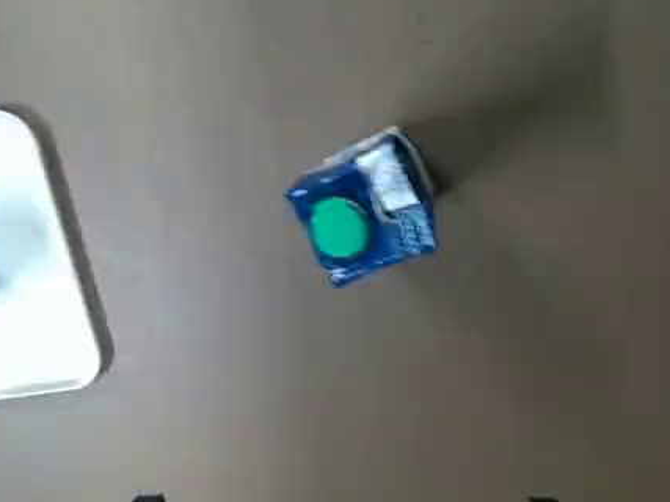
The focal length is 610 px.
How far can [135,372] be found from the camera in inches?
23.85

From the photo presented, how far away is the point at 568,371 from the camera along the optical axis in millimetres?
545

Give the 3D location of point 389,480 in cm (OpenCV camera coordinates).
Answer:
(5.5, 23.0, 59.2)

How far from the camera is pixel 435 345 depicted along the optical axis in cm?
55.9

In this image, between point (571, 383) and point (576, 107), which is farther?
point (571, 383)

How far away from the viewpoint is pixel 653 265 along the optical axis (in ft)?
1.692

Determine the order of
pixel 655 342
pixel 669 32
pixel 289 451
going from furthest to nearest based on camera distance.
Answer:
pixel 289 451 > pixel 655 342 > pixel 669 32

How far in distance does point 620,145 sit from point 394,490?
0.389 metres

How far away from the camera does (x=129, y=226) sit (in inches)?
22.71

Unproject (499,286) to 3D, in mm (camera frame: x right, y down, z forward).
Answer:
(149, 32, 540)

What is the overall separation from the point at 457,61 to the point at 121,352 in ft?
1.353

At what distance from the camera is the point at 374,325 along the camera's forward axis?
1.849 ft

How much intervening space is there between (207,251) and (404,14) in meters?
0.269

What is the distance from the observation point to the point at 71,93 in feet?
1.836

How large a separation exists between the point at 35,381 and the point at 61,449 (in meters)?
0.078

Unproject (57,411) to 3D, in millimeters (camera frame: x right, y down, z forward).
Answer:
(-279, 163, 626)

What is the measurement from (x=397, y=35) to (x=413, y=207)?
0.224 metres

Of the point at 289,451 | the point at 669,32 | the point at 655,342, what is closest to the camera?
the point at 669,32

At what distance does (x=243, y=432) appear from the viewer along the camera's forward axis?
0.603 metres

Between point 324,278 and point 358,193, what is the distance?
21.7 cm

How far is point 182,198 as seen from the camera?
1.853ft

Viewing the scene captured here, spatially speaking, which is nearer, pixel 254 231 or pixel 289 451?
pixel 254 231

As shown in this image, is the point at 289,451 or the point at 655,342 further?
the point at 289,451
